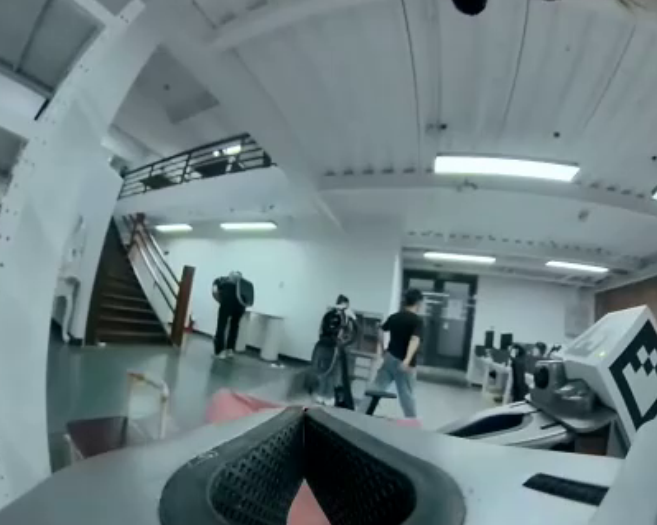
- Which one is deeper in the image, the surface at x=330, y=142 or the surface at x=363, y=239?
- The surface at x=363, y=239.
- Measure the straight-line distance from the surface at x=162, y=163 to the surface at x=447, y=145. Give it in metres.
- Close to 5.42 m.
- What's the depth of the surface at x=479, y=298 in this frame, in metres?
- It's 4.94 m away.
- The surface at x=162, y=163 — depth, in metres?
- Roughly 4.65 m from the viewpoint.
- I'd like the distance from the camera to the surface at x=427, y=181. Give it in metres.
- I'd estimate 2.68 m.
